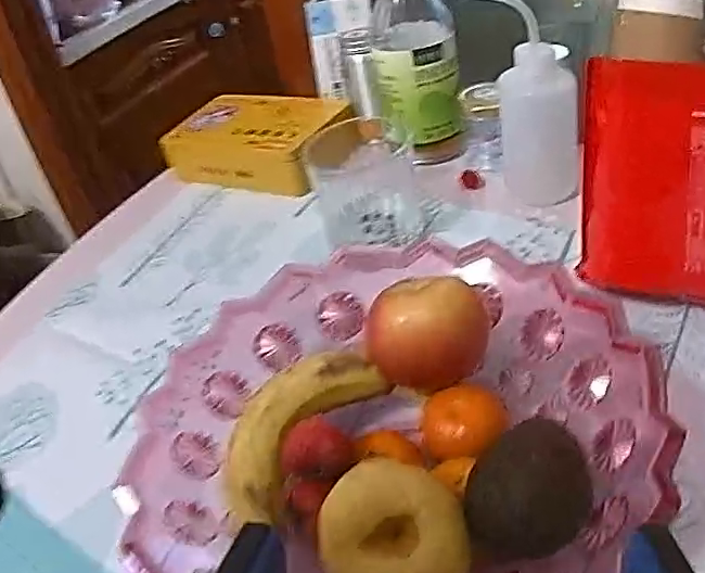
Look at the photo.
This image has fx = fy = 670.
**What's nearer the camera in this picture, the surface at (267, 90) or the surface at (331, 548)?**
surface at (331, 548)

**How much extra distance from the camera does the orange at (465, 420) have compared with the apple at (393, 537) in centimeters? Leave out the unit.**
6.7

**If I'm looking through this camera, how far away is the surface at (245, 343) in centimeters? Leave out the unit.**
39.4

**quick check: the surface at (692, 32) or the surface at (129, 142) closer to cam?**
surface at (692, 32)

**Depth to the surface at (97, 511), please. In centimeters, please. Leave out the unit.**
39.0

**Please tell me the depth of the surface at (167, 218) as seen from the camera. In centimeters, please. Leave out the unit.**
63.5

